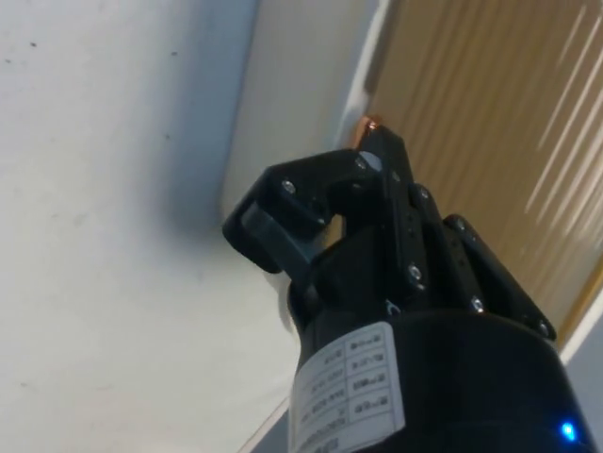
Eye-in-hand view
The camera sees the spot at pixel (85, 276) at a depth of 44.7 cm.
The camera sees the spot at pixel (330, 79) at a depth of 33.2 cm.
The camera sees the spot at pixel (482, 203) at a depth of 31.8 cm.
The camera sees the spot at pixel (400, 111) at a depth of 30.6 cm.
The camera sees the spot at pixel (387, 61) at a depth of 30.4 cm.
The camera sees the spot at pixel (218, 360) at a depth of 59.7 cm.
